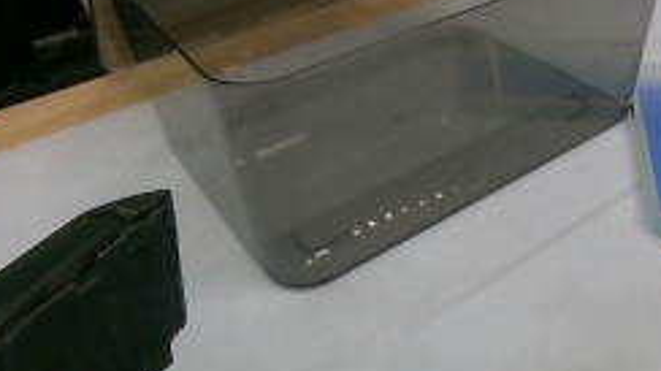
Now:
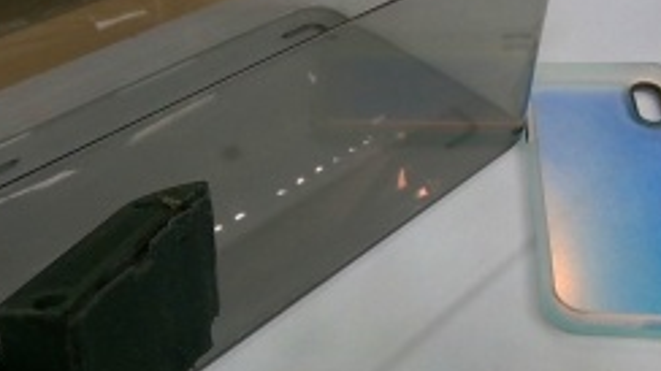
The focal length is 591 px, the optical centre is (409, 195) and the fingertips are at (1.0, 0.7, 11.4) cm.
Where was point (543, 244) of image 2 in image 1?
[649, 182]
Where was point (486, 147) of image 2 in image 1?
[599, 121]
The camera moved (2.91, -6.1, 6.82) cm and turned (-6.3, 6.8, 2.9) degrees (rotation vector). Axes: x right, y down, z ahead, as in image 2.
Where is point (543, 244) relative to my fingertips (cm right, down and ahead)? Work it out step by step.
Match in image 1: (649, 182)
Lens distortion: small
Corrected for the turn = (649, 182) rotated by (6.3, -6.8, -2.9) degrees = (570, 108)
Shift in y = 108 - 244 = -136 px
Pixels from centre = 108 - 195 = -87 px
Depth = (focal length * move down - pixels from centre * move ahead) / shift = (591 * (-6.1) - (-87) * 6.82) / (-136) = (-3605.1 - (-593.34)) / (-136) = -3011.76 / (-136) = 22.1 cm
Right of the camera = (x - centre x) * depth / focal length = (543 - 409) * 22.1 / 591 = 5.0 cm
Down from the camera = (y - centre y) * depth / focal length = (244 - 195) * 22.1 / 591 = 1.8 cm
From the fingertips = (right, down, depth) - fingertips = (5.0, 1.8, 22.1) - (1.0, 0.7, 11.4) = (4.0, 1.1, 10.7) cm
Between the fingers? no
